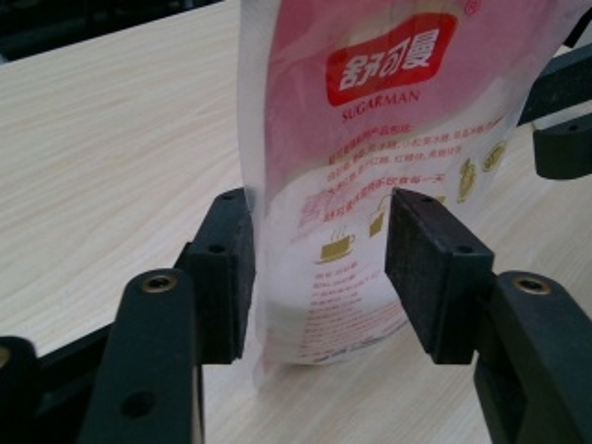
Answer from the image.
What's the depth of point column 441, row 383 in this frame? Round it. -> I'd say 8 inches.
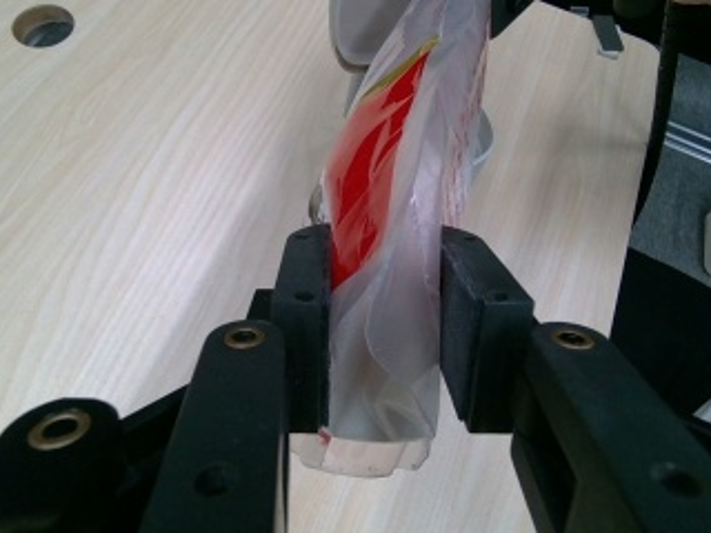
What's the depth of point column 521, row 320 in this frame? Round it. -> I'd say 3 inches.
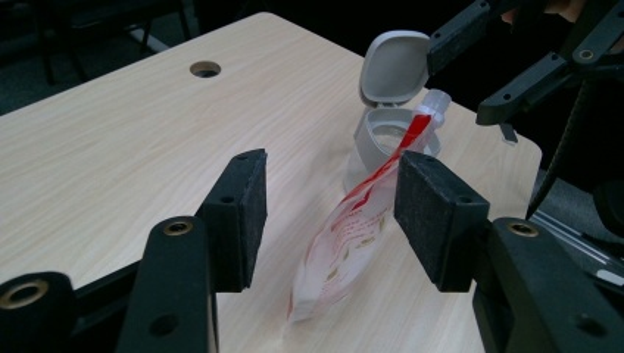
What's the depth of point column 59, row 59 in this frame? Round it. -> I'd say 56 inches.
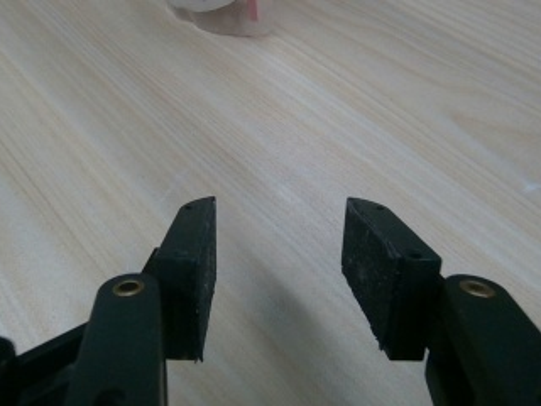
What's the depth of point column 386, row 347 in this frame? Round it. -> I'd say 3 inches.
